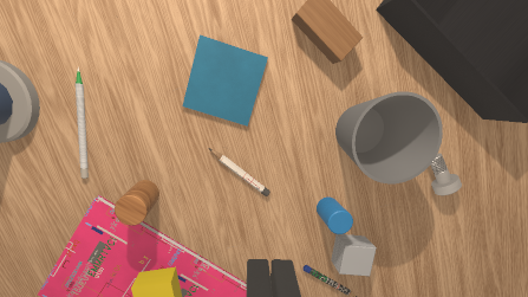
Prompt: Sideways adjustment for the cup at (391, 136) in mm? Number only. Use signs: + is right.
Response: 156

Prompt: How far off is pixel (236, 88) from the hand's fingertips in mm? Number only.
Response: 296

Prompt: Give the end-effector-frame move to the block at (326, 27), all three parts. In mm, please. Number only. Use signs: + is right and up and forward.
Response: 71, 135, 266

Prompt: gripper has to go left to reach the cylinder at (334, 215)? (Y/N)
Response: N.

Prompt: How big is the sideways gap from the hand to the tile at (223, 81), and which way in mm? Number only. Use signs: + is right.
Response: -37

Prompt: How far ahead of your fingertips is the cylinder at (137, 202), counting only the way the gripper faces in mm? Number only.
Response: 212

